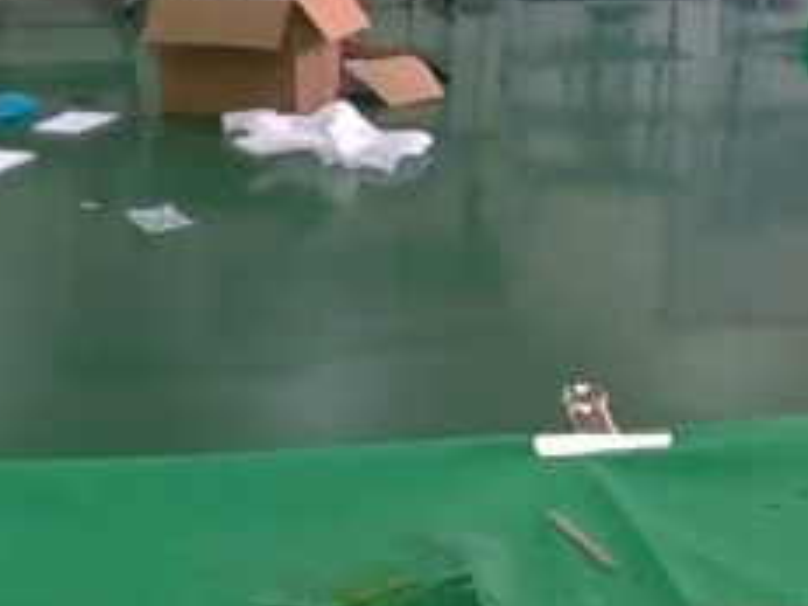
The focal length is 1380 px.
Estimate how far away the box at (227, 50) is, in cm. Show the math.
Actual size ≈ 61.7 cm
Edges: (155, 50), (337, 50)
Size in the image = 337 − 155 = 182 px
Distance = focal length × actual size / size in the image = 1380 × 61.7 / 182 = 467.8 cm
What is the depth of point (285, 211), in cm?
366.1
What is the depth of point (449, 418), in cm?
247.7
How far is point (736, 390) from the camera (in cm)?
253.1
